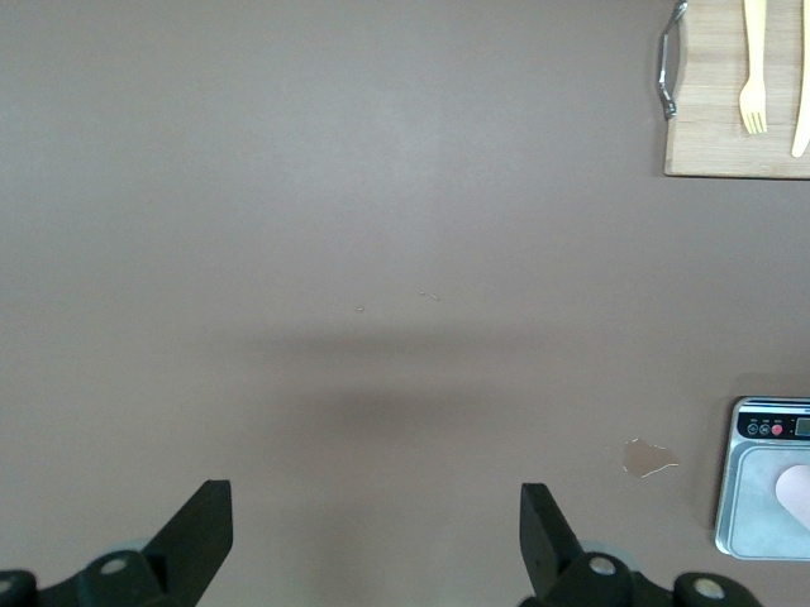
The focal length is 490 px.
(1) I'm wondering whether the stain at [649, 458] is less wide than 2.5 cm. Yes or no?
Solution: No.
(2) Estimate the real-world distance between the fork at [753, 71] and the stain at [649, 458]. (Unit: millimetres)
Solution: 450
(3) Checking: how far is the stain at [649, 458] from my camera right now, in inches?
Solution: 23.7
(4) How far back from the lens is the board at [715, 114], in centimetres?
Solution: 52.6
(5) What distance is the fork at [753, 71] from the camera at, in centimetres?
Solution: 51.4
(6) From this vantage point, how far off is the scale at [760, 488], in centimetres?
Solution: 57.3
